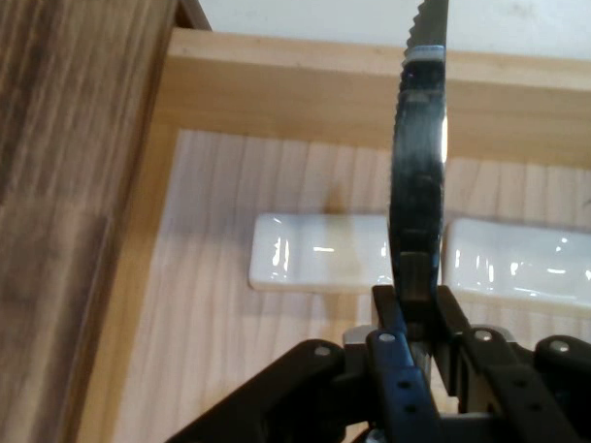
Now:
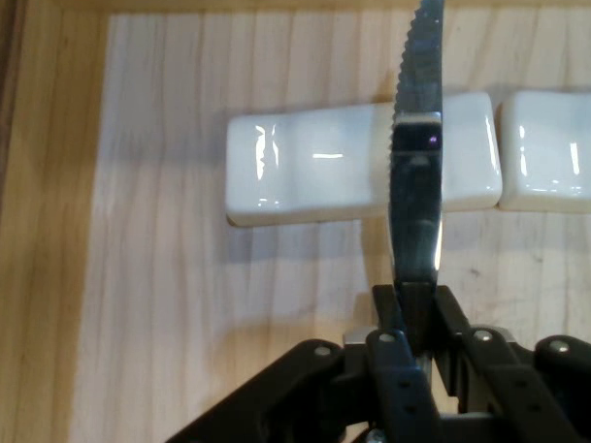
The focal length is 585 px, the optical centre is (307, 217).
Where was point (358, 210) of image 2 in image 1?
[342, 289]
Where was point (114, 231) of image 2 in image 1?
[165, 285]
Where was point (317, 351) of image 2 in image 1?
on the gripper
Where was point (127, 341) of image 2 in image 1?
[165, 367]
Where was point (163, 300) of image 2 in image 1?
[194, 339]
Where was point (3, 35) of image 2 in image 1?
[134, 162]
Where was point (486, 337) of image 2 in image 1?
on the gripper
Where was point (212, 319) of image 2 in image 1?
[228, 357]
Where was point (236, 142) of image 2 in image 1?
[261, 232]
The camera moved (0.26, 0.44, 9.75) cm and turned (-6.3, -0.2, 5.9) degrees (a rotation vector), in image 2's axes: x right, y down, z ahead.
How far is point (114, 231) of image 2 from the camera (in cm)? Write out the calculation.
In image 1: (165, 285)
Lens distortion: small
Corrected for the turn = (165, 285) rotated by (6.3, 0.2, -5.9) degrees = (173, 234)
Parallax in x = 173 - 114 = 59 px
Pixels from centre = 173 - 307 = -134 px
Depth = (focal length * move right - pixels from centre * move ahead) / parallax = (585 * 0.26 - (-134) * 9.75) / 59 = (152.1 - (-1306.5)) / 59 = 1458.6 / 59 = 24.7 cm
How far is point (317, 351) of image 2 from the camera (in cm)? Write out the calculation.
In image 1: it moves with the camera, so can't triangulate
Estimated depth ~ 13.5 cm
